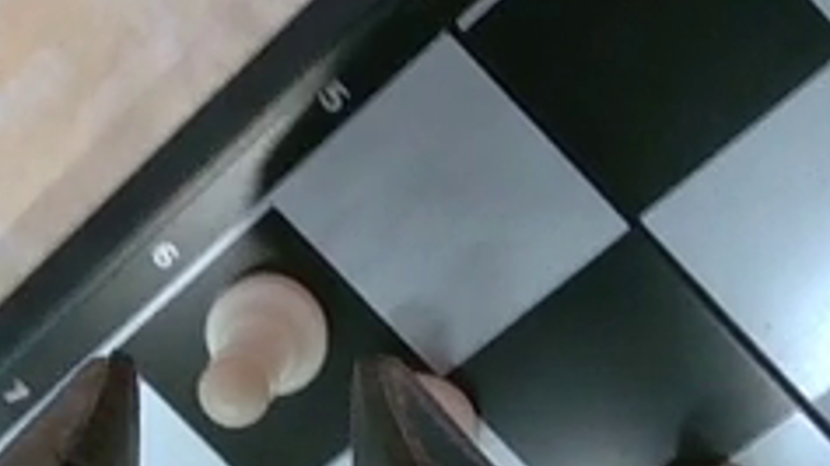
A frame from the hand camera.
Q: Let me know whether the white pawn @ (267,324) exceeds 40 millimeters in width.
[a] Yes
[b] No
A: [b]
Q: Please tell me the depth of the white pawn @ (267,324) as seen from the camera.
[a] 388 millimeters
[b] 180 millimeters
A: [b]
